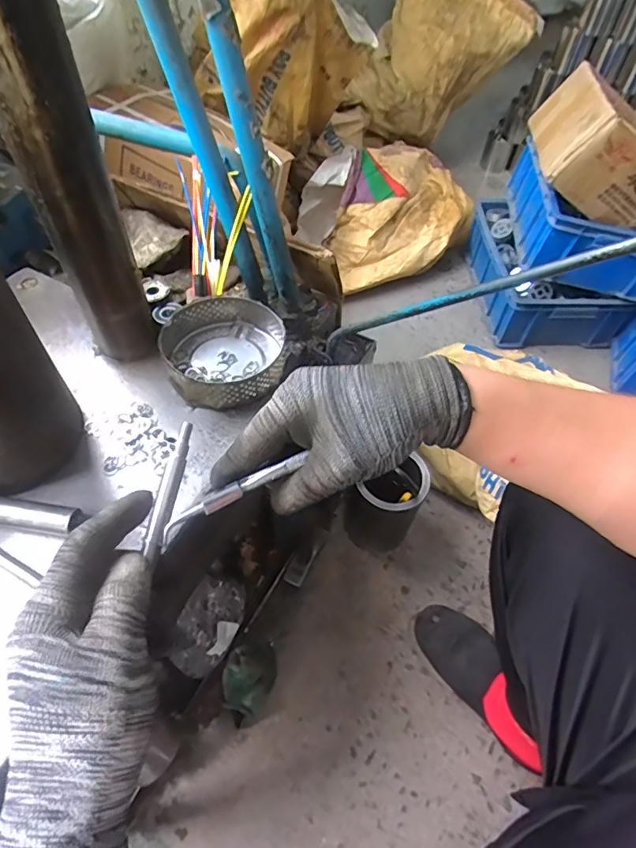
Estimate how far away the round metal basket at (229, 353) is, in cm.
53.1
